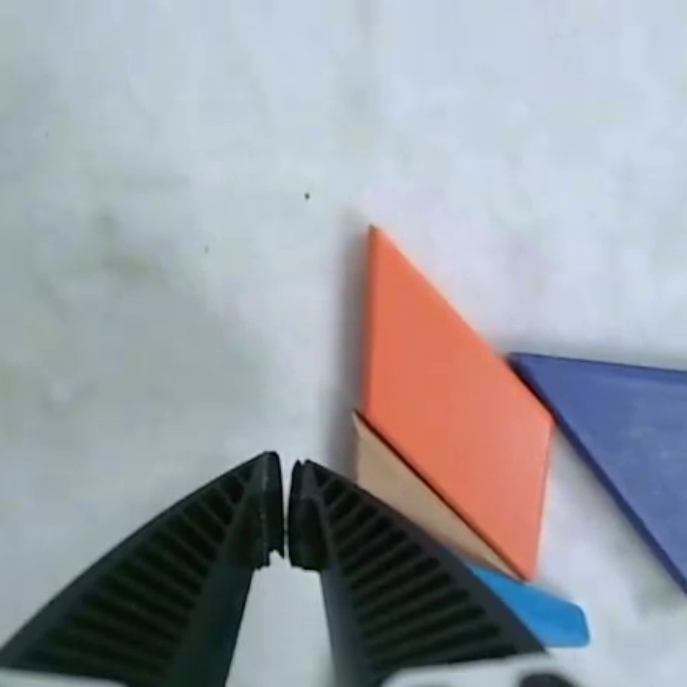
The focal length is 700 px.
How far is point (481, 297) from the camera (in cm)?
13.0
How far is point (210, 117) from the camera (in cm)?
12.3
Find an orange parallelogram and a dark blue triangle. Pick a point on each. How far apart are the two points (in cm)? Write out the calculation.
Orange parallelogram: pixel (445, 383), depth ≈ 12.7 cm
Dark blue triangle: pixel (658, 452), depth ≈ 12.9 cm
Difference across the image ≈ 4.1 cm
Depth difference = 12.9 - 12.7 = 0.2 cm
Total distance = √(difference across the image² + depth difference²) = √(4.1² + 0.2²) = 4.1 cm
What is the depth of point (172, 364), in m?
0.136
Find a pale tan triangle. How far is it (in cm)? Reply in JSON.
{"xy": [411, 481], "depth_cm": 13.3}
